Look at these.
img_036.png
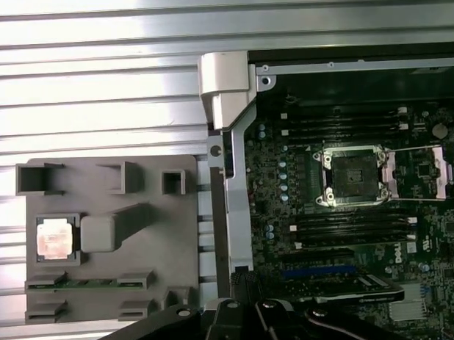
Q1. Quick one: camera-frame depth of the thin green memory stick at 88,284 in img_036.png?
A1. The thin green memory stick at 88,284 in img_036.png sits about 35.8 centimetres away.

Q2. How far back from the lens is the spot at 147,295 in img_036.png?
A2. Looks like 37.0 centimetres.

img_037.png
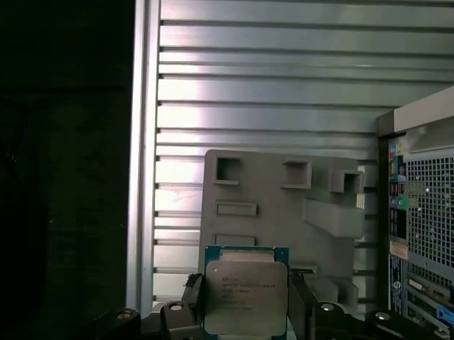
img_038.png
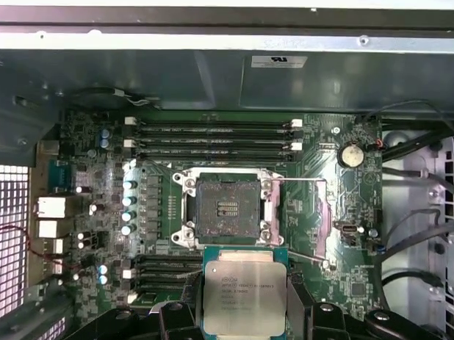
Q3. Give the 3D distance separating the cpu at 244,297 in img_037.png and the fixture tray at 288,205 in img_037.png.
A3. The distance is about 27.2 centimetres.

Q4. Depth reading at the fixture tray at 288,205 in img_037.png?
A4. Maybe 40.9 centimetres.

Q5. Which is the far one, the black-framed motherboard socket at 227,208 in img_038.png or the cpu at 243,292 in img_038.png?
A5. The black-framed motherboard socket lies farther out.

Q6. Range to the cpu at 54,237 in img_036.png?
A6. Looks like 35.5 centimetres.

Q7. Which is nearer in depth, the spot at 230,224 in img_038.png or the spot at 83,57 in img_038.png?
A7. The spot at 83,57 in img_038.png, by the look of it.

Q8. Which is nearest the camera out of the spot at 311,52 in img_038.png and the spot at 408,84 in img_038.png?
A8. the spot at 311,52 in img_038.png

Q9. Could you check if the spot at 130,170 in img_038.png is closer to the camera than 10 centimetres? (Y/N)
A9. N.

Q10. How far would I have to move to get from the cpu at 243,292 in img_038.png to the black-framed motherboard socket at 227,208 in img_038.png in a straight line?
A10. Estimated: 12.1 centimetres.

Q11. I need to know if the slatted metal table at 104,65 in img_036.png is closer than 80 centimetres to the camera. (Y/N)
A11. Y.

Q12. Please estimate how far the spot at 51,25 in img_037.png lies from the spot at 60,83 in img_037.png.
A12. It comes to 26.7 centimetres.

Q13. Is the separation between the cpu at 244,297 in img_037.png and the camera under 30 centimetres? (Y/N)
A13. Y.

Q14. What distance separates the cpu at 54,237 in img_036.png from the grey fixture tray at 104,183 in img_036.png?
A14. Around 8.8 centimetres.

